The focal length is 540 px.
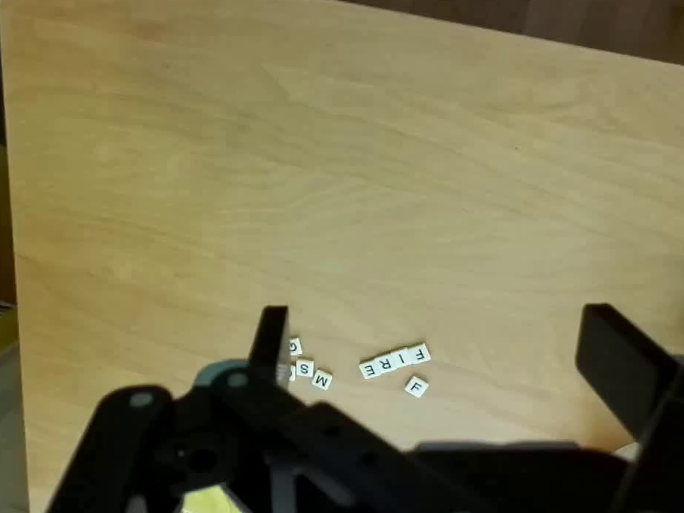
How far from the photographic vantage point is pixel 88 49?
1.655 feet

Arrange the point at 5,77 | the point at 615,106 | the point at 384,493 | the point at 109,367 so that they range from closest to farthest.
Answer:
1. the point at 384,493
2. the point at 615,106
3. the point at 5,77
4. the point at 109,367

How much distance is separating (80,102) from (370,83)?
0.28 m

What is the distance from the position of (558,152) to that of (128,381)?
0.54m

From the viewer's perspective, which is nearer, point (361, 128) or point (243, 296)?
point (361, 128)

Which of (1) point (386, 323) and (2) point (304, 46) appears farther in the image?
(1) point (386, 323)

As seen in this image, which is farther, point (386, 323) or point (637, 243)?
point (386, 323)

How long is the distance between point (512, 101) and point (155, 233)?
0.37 meters

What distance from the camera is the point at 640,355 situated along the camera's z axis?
13.0 cm

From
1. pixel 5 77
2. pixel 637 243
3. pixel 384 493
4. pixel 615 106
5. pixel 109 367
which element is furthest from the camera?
pixel 109 367

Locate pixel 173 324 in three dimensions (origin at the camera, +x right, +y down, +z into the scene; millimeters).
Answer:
(-190, 77, 608)

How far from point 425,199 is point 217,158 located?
20.4 centimetres

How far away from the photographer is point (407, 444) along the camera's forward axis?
614 millimetres

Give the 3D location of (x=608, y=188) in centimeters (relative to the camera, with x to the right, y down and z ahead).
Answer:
(22.9, -5.8, 47.0)

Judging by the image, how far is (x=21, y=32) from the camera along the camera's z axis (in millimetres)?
509

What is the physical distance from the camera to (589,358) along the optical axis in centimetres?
15.6

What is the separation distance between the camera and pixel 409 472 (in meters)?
0.08

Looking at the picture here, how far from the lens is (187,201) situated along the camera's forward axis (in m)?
0.55

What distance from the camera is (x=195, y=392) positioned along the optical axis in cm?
11.8

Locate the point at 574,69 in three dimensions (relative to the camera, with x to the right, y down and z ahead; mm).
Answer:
(188, -152, 440)

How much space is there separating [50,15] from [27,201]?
0.19m

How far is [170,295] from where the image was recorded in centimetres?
59.4

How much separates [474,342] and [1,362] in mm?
936
